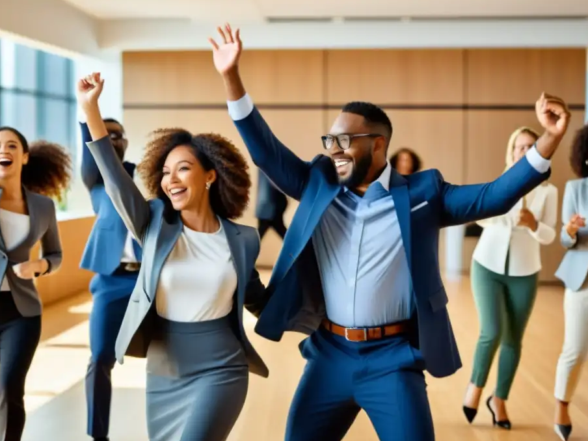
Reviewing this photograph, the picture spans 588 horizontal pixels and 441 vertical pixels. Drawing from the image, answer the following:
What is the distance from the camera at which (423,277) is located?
96.6 inches

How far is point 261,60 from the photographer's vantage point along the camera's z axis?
10766 mm

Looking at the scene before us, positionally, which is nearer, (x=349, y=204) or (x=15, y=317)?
(x=349, y=204)

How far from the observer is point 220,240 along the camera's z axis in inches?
105

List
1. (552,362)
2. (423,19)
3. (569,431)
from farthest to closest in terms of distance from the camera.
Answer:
(423,19) → (552,362) → (569,431)

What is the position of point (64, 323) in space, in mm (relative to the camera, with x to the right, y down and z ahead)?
(-2208, 990, 7261)

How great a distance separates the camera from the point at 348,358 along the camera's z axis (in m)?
2.52

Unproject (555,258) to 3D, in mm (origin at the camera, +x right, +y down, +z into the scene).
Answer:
(3565, 518, 10388)

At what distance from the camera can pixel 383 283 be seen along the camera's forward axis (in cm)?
250

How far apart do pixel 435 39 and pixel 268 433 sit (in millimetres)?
7440

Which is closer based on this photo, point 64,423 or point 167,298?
point 167,298

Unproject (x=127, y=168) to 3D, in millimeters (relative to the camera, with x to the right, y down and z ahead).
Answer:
(-883, -275, 4012)

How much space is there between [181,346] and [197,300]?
0.53 feet

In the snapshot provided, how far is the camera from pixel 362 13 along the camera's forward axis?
9.85 meters

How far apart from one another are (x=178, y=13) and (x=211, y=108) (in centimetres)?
150

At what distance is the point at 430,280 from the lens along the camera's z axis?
247 centimetres

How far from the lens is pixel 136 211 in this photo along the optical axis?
2594 millimetres

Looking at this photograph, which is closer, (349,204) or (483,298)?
(349,204)

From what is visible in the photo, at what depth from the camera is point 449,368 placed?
99.8 inches

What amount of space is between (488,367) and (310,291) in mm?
2186

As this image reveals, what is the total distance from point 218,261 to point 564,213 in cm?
226

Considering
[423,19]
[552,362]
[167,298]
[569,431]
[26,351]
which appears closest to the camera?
[167,298]

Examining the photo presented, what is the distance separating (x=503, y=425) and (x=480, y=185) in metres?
2.31
